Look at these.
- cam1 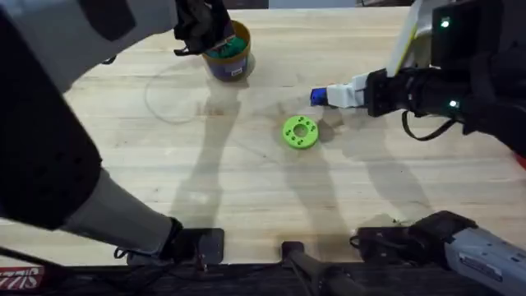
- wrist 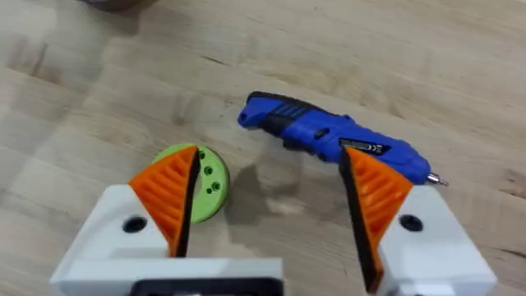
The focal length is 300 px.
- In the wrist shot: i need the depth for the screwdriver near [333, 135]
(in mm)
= 290
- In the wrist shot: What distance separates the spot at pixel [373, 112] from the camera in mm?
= 340
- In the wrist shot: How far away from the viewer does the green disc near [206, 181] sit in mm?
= 317
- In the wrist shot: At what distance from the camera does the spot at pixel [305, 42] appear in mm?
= 363
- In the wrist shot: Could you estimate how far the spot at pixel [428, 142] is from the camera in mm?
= 330
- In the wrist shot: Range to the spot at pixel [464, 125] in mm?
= 331
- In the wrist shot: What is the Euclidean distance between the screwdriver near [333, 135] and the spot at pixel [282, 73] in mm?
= 110
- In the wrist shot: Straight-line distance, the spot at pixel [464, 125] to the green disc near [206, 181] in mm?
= 287
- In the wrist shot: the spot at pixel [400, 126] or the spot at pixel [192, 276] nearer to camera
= spot at pixel [192, 276]
